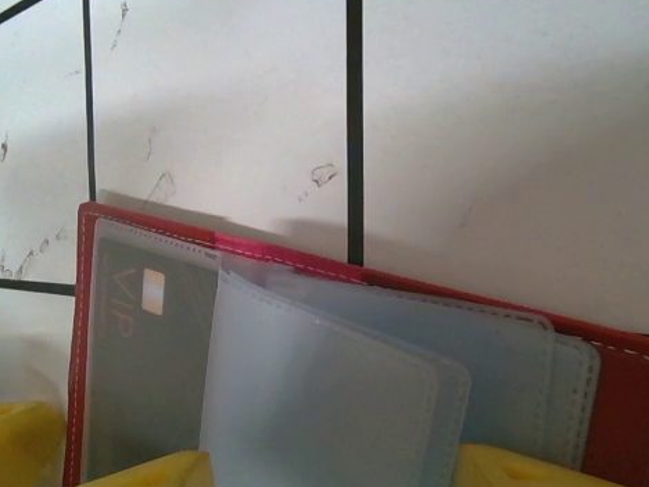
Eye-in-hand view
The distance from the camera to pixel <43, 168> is 19 centimeters.
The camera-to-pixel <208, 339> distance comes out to 12 centimeters.
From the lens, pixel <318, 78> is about 12 centimeters away.
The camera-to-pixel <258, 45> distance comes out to 13 centimeters.
